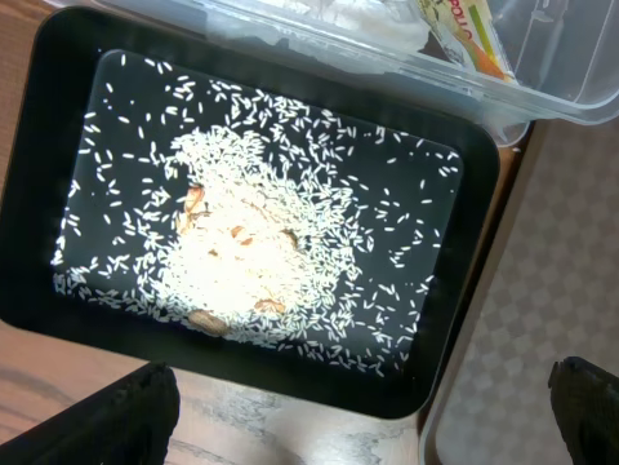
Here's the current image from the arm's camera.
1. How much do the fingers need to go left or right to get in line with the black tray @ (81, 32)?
left 6.4 in
